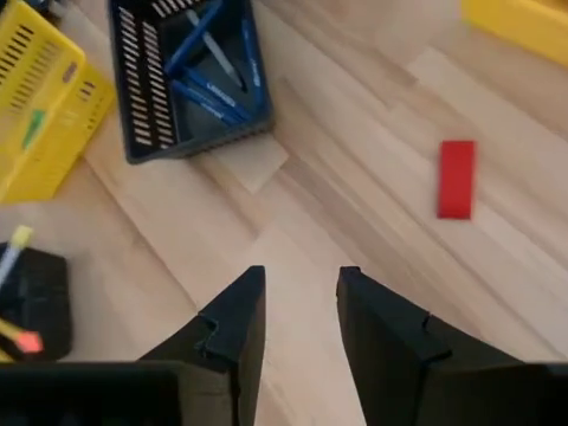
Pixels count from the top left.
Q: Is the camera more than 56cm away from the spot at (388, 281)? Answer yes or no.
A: no
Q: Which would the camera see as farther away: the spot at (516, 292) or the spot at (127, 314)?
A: spot at (127, 314)
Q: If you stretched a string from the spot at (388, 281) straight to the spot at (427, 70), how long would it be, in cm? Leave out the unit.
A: 14
